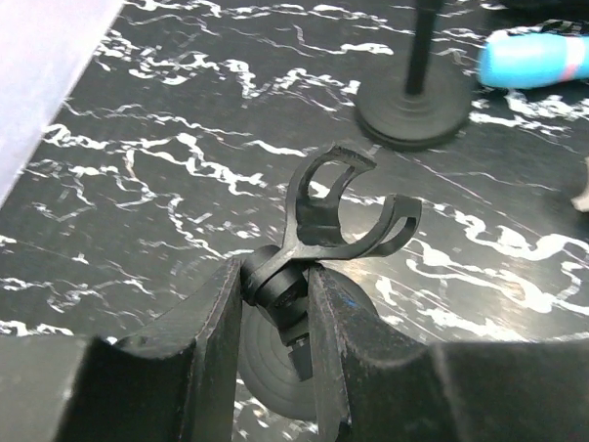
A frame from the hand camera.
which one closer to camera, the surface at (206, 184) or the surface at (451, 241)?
The surface at (451, 241) is nearer the lens.
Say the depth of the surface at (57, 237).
Somewhere near 37.8 cm.
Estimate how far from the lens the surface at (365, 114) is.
It's 36.4 cm away.
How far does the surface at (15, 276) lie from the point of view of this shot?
36.7 cm, roughly.
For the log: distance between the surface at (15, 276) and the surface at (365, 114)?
The distance is about 37.9 cm.
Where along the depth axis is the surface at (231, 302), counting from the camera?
Its depth is about 10.6 cm.
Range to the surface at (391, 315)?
Depth: 30.2 cm.
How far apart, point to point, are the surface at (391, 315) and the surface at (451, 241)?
roughly 8.0 cm
